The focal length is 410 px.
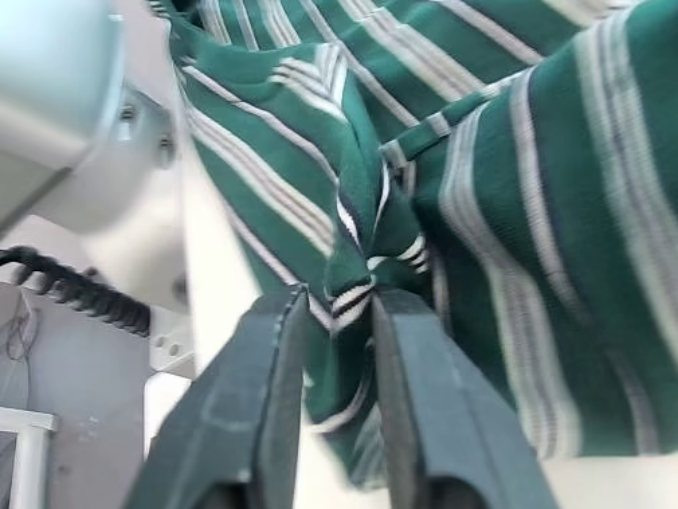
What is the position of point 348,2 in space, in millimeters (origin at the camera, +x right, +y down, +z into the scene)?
(4, -103, 176)

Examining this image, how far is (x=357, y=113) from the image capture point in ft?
0.383

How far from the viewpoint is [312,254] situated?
0.116 metres

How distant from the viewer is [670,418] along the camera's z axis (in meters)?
0.081

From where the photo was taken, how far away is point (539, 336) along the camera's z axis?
0.086 m

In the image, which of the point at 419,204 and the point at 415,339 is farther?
the point at 419,204

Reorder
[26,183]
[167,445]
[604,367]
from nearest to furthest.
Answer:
[167,445] → [604,367] → [26,183]

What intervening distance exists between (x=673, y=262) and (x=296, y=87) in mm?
111

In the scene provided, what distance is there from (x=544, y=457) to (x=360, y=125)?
89mm

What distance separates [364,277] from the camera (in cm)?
8.5

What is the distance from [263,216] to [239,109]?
0.162ft

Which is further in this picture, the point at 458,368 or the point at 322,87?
the point at 322,87

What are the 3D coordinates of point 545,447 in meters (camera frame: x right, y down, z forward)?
(0.041, 0.039, 0.080)

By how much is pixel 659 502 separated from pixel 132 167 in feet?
0.769

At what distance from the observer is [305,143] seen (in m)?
0.129

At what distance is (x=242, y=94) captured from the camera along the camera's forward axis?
6.19 inches

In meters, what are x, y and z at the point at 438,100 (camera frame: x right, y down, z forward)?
(0.030, -0.046, 0.128)

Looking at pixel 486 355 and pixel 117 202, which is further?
pixel 117 202

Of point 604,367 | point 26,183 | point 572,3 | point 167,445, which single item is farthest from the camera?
point 26,183

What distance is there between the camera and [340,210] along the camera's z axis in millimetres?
96

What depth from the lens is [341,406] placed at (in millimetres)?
88

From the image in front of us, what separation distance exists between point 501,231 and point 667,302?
3.7cm

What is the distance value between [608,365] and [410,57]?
0.346 ft
